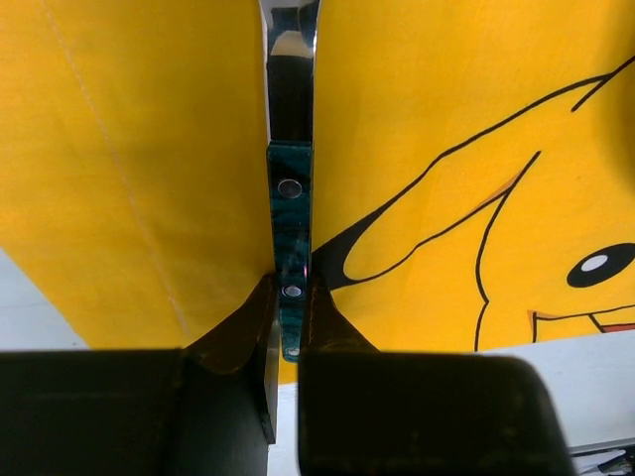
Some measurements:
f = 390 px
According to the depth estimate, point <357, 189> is 12.1cm from the camera.
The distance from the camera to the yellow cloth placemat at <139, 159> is 10.4cm.
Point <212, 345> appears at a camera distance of 8.1cm.
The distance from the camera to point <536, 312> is 19.3cm.
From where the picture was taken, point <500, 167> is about 12.2cm away.
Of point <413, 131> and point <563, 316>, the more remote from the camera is point <563, 316>.
